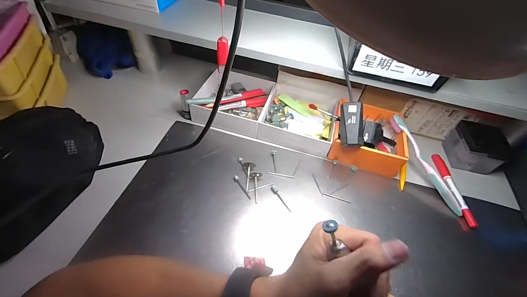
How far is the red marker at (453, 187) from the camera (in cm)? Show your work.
Edges: (434, 154), (475, 228)
True size across the line of sight ≈ 14.1 cm
Size in the image = √((475 − 434)² + (228 − 154)²) = 85 px
Focal length ≈ 240 px
Depth = focal length × true size / size in the image = 240 × 14.1 / 85 = 39.8 cm
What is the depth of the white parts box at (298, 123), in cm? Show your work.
Edges: (260, 115), (332, 135)
True size across the line of sight ≈ 14.3 cm
Size in the image = √((332 − 260)² + (135 − 115)²) = 75 px
Depth = focal length × true size / size in the image = 240 × 14.3 / 75 = 45.8 cm
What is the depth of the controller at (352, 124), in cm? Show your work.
Edges: (351, 101), (351, 146)
True size across the line of sight ≈ 6.9 cm
Size in the image = 146 − 101 = 45 px
Depth = focal length × true size / size in the image = 240 × 6.9 / 45 = 36.8 cm
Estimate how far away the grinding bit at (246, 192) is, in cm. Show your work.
Edges: (234, 176), (251, 198)
True size across the line of sight ≈ 4.3 cm
Size in the image = √((251 − 234)² + (198 − 176)²) = 28 px
Depth = focal length × true size / size in the image = 240 × 4.3 / 28 = 36.9 cm
